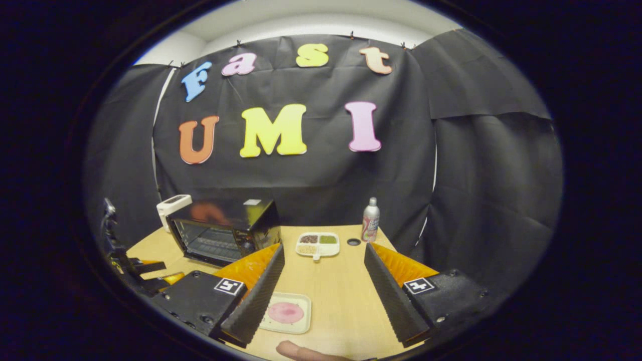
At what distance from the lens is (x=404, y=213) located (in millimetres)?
843

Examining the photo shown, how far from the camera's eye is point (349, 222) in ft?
2.78

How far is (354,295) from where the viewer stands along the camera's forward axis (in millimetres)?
305

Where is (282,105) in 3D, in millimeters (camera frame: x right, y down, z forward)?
(-200, -450, 715)

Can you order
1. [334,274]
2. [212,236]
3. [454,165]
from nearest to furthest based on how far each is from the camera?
[334,274] → [212,236] → [454,165]

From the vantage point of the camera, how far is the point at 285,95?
2.313 ft

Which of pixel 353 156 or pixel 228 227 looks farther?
pixel 353 156

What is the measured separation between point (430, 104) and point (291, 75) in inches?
32.40

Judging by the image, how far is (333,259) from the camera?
46.9 cm

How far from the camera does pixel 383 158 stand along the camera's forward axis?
78.4 centimetres

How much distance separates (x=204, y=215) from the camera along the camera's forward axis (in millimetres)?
377

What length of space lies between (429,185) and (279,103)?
97.0 cm

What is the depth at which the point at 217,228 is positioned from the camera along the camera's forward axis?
33.3 centimetres

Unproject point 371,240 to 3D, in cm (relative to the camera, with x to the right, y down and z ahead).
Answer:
(18.9, 24.7, 56.9)

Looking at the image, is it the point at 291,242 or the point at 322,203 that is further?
the point at 322,203

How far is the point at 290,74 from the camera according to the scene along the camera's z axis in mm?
678

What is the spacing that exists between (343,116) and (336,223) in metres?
0.64

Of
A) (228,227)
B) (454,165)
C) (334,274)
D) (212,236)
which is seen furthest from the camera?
(454,165)

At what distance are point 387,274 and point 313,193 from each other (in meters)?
0.73

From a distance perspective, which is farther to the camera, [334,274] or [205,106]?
[205,106]

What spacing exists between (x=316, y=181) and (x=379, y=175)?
0.33 metres

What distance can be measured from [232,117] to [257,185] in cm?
44.1

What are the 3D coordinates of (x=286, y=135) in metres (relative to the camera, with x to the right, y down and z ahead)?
(-0.176, -0.270, 0.745)
